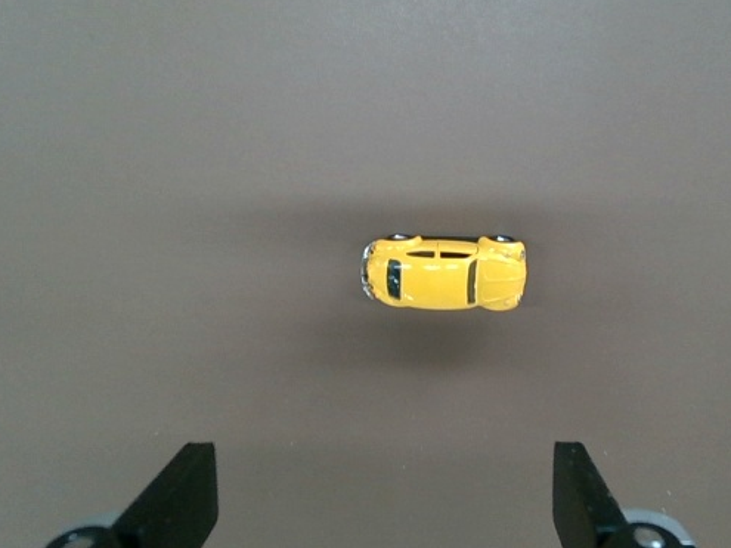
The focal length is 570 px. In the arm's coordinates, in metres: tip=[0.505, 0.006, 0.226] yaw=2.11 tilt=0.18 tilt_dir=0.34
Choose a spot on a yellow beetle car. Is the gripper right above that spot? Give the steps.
Yellow beetle car: at (409, 272)
Going straight down, the gripper lands at: (418, 240)
Gap right in the image ≈ -0.006 m
Gap up in the image ≈ -0.015 m
Image right, in the arm's axes = (cos(yaw), sin(yaw)) = (cos(2.11), sin(2.11)) = (-0.513, 0.858)
Image up, in the arm's axes = (-sin(yaw), cos(yaw)) = (-0.858, -0.513)
Move = gap right × image right + gap up × image up = -0.006 × (-0.513, 0.858) + (-0.015) × (-0.858, -0.513) = (0.016, 0.003) m
New position = tip + move = (0.505, 0.006) + (0.016, 0.003) = (0.521, 0.009) m
Length of the move = √(0.016² + 0.003²) = 0.016 m
Lined up (within 0.02 m)? 0.016 < 0.02, so yes
